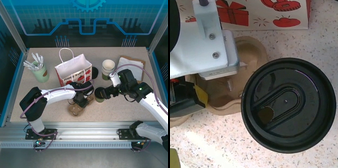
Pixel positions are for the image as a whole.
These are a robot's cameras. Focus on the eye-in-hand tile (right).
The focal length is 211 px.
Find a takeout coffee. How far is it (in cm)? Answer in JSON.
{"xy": [288, 105], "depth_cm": 18.6}
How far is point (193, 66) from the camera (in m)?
0.187
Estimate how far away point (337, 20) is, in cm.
32.0
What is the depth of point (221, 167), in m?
0.303
